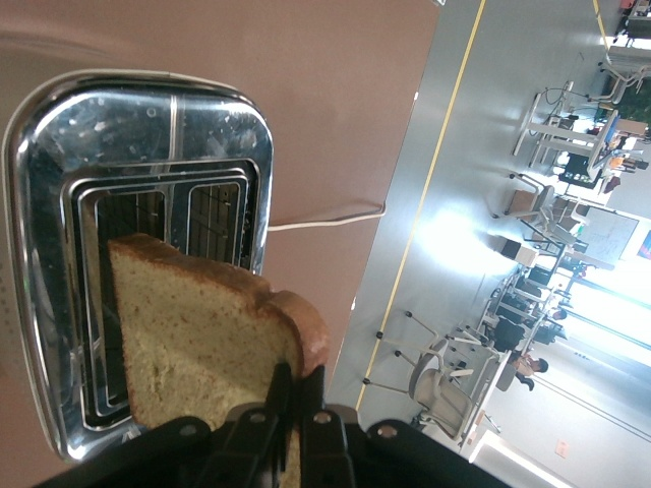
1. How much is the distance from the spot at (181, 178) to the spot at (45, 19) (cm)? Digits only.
19.7
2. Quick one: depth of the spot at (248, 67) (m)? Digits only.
0.445
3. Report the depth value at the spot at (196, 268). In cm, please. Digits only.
17.7
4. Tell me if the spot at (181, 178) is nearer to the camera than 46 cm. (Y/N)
Y
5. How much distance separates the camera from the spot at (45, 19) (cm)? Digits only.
29.2
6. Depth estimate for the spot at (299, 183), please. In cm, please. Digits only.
58.9
